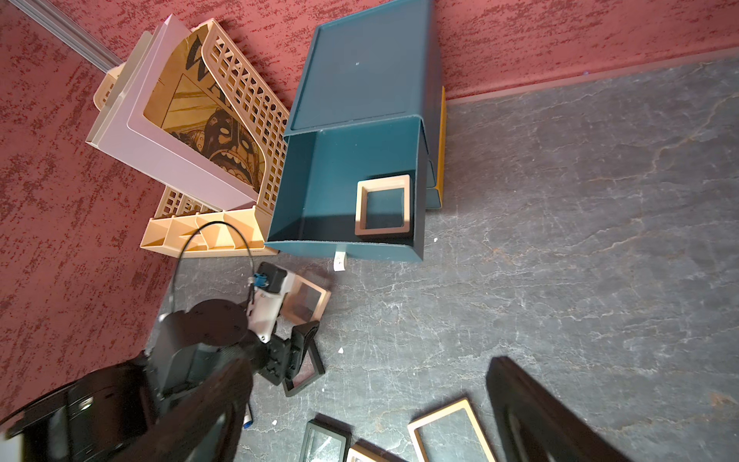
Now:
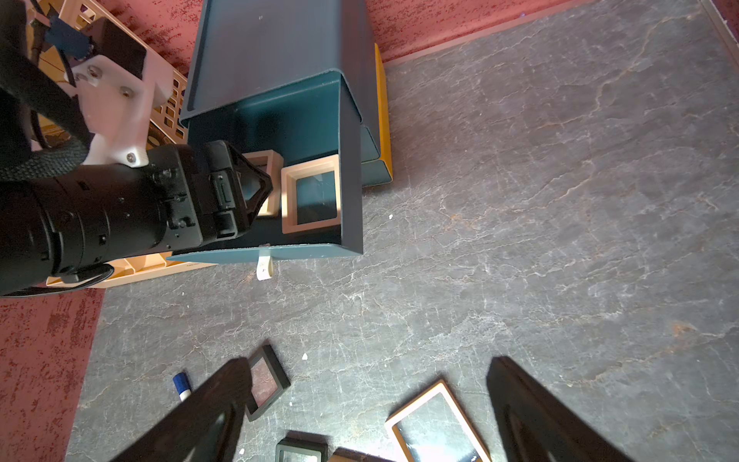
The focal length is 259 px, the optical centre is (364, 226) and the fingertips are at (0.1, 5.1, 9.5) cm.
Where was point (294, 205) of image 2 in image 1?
[365, 212]
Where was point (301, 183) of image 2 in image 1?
[372, 195]
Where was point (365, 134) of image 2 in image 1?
[429, 166]
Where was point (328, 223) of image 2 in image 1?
[395, 231]
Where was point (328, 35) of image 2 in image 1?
[412, 86]
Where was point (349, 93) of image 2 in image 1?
[424, 134]
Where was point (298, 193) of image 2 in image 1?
[368, 203]
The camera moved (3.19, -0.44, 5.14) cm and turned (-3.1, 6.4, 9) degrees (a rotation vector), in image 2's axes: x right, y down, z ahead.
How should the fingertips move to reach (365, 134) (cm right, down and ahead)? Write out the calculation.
Match in image 1: (429, 166)
Lens distortion: small
With the camera's turn undone = (429, 166) rotated by (3.1, -6.4, -9) degrees = (389, 145)
Parallax in x = 389 - 365 = 24 px
Pixels from centre = 389 - 364 = 25 px
Depth = (focal length * move right - pixels from centre * move ahead) / parallax = (259 * 3.19 - 25 * 5.14) / 24 = (826.21 - 128.5) / 24 = 697.71 / 24 = 29.1 cm
Right of the camera ~ 0.1 cm
Down from the camera ~ -9.5 cm
From the fingertips = (right, down, depth) - fingertips = (0.1, -9.5, 29.1) - (0.1, 5.1, 9.5) = (0.0, -14.6, 19.6) cm
Between the fingers? no
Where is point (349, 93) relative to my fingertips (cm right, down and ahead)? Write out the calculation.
Match in image 1: (424, 134)
Lens distortion: small
With the camera's turn undone = (424, 134) rotated by (3.1, -6.4, -9) degrees = (379, 113)
Parallax in x = 379 - 349 = 30 px
Pixels from centre = 379 - 364 = 15 px
Depth = (focal length * move right - pixels from centre * move ahead) / parallax = (259 * 3.19 - 15 * 5.14) / 30 = (826.21 - 77.1) / 30 = 749.11 / 30 = 25.0 cm
Right of the camera ~ -1.4 cm
Down from the camera ~ -11.9 cm
From the fingertips = (right, down, depth) - fingertips = (-1.4, -11.9, 25.0) - (0.1, 5.1, 9.5) = (-1.5, -17.0, 15.5) cm
Between the fingers? no
